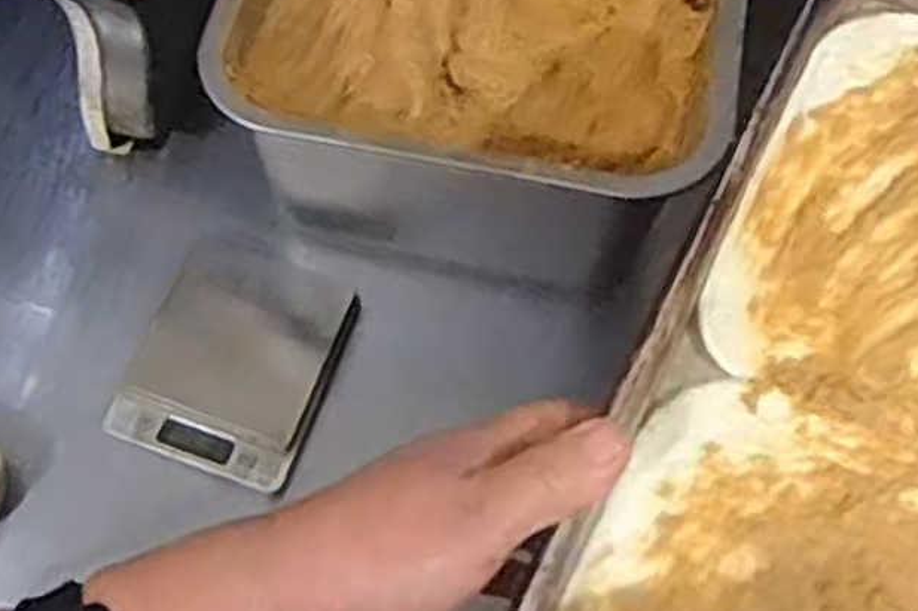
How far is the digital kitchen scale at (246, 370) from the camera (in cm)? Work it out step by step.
Edge pixels: (278, 250), (184, 465)
Real size: about 13.0 cm
Size in the image = sqrt((278 - 184)^2 + (465 - 250)^2) = 235 px
Focal length: about 1130 px
Depth = focal length * real size / size in the image = 1130 * 13.0 / 235 = 62.5 cm
